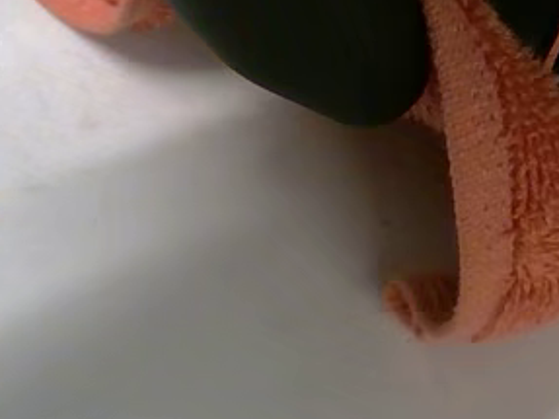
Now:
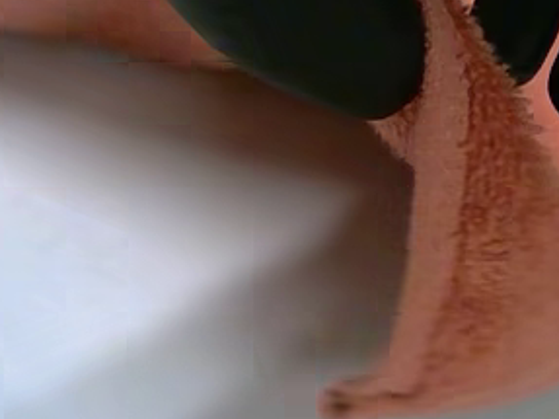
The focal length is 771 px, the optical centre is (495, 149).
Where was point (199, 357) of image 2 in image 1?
out of view
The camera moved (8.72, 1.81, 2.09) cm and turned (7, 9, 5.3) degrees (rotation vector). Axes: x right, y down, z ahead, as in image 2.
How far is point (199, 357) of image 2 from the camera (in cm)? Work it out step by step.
Same point in image 1: out of view, so can't triangulate
Estimated depth ≈ 14.8 cm
